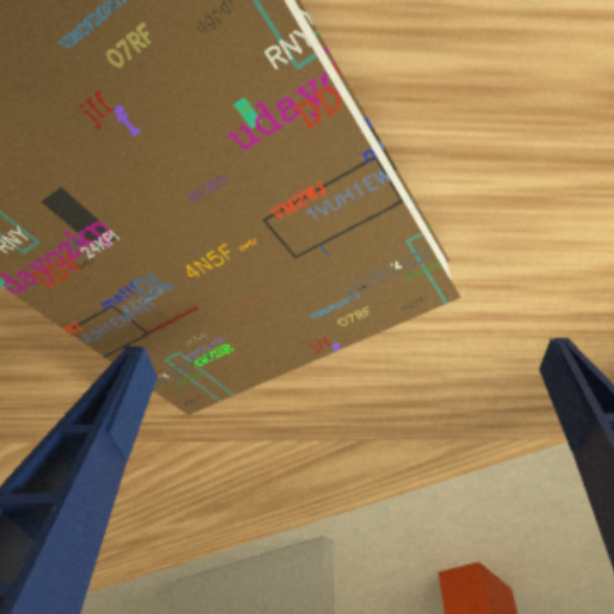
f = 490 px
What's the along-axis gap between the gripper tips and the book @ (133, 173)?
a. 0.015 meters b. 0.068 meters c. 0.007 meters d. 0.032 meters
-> b. 0.068 meters
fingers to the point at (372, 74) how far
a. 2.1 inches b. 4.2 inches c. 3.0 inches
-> b. 4.2 inches
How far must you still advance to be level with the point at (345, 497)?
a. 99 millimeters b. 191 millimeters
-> a. 99 millimeters
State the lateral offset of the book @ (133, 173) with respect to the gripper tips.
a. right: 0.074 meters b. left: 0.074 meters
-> b. left: 0.074 meters
